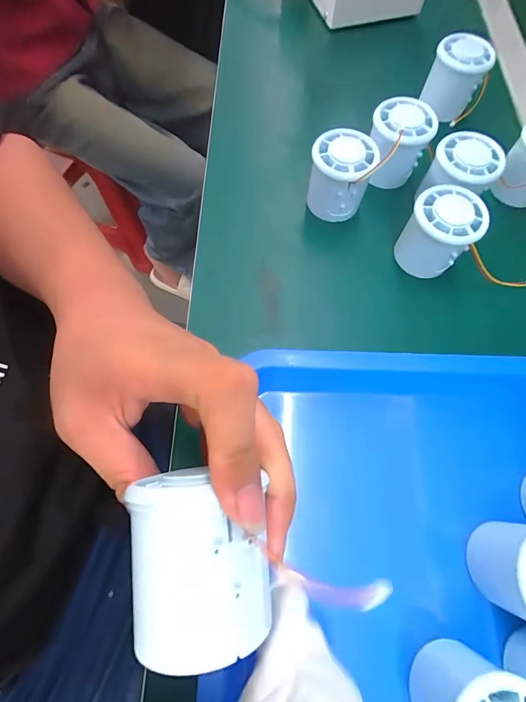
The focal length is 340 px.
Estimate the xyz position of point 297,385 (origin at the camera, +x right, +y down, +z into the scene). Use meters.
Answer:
(0.026, 0.026, 0.260)

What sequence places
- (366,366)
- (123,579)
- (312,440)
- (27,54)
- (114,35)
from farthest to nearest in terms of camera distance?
(114,35) → (27,54) → (123,579) → (312,440) → (366,366)

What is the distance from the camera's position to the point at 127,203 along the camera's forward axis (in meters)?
0.805

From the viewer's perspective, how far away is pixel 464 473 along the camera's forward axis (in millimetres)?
259

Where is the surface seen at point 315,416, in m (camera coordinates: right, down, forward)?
(0.042, 0.052, 0.271)

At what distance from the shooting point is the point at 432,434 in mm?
262

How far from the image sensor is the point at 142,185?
71.2 centimetres

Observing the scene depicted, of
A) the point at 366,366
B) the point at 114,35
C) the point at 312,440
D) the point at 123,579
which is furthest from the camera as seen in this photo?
the point at 114,35

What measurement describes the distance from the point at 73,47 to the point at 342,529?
89.2 cm

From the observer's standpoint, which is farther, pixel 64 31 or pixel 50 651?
pixel 64 31

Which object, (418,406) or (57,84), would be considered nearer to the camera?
(418,406)

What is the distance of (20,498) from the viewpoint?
0.236 meters

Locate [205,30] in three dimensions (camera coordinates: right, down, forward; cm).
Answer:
(-12.5, -69.3, 74.1)

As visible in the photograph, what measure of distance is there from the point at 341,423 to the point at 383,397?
0.038 metres

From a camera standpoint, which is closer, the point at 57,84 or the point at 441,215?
the point at 441,215

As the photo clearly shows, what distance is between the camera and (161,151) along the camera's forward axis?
0.684 meters

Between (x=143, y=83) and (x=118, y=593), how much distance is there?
93.6cm

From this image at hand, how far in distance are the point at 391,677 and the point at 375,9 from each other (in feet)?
2.535

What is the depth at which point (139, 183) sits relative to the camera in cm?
70.9

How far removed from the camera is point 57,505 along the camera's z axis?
249 mm

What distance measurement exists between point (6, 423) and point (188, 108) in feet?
2.654

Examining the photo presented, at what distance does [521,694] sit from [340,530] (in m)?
0.123

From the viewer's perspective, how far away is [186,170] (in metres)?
0.694
